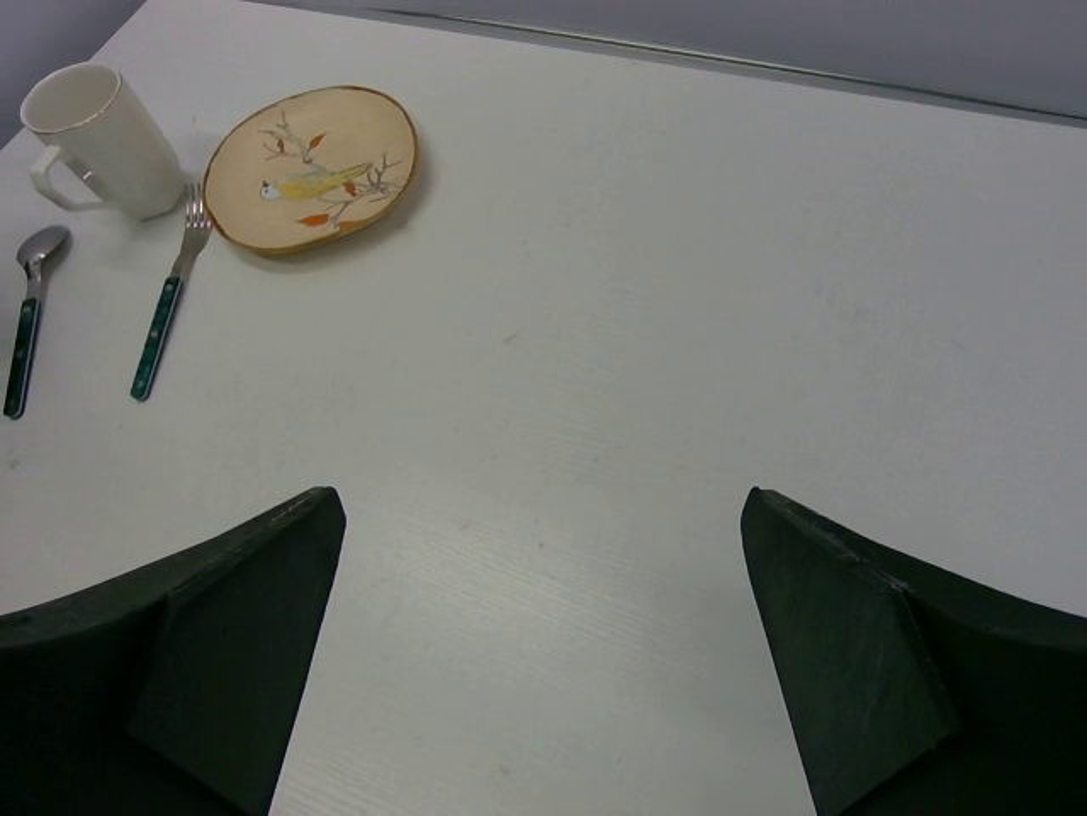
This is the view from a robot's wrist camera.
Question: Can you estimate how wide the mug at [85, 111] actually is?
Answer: 10.6 cm

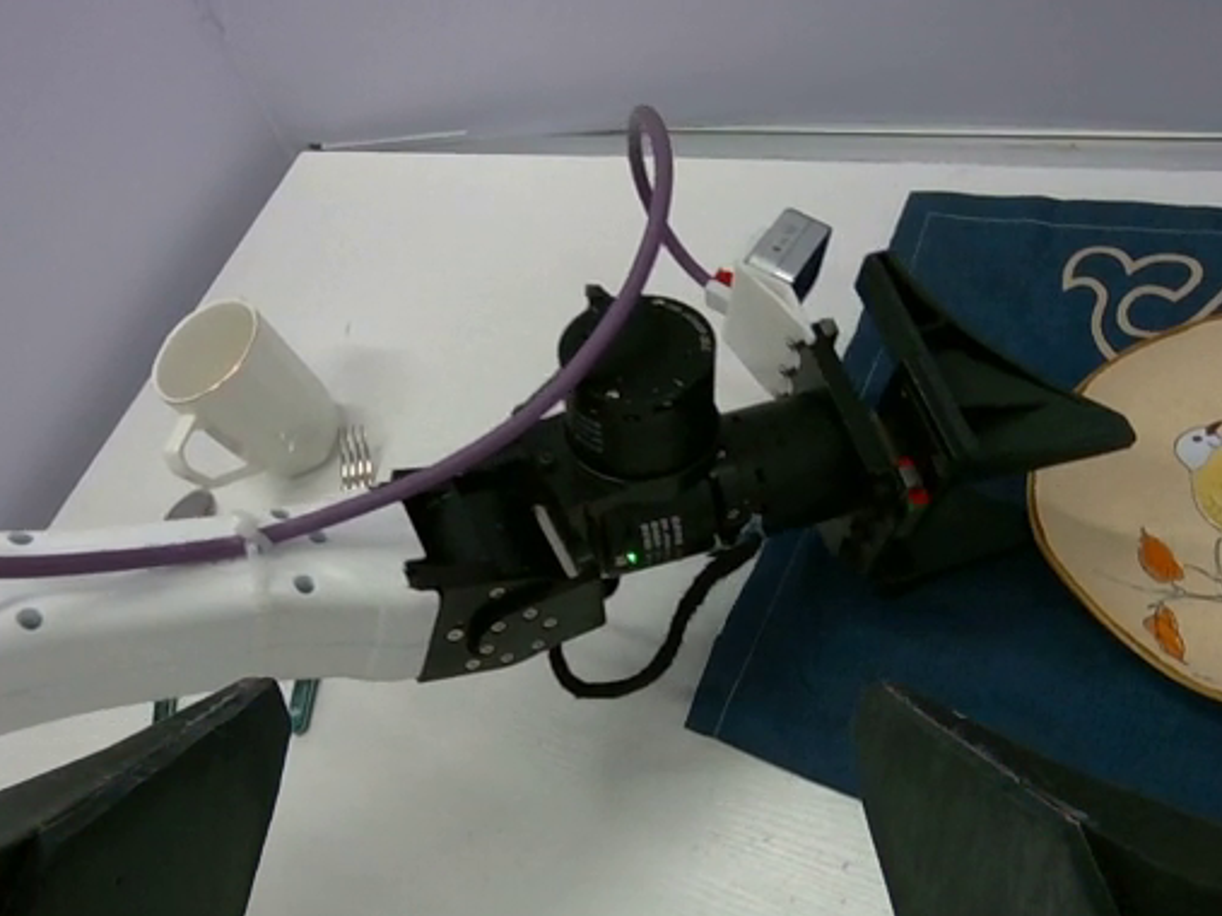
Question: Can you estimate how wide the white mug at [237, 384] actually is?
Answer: 9.7 cm

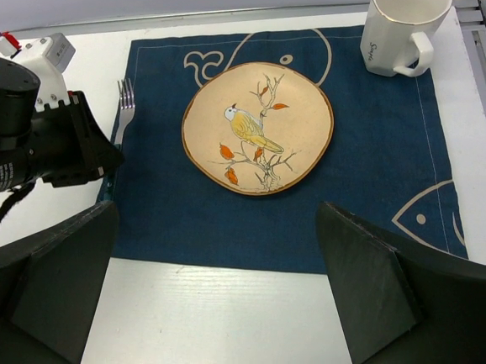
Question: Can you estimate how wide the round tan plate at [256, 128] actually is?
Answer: 19.3 cm

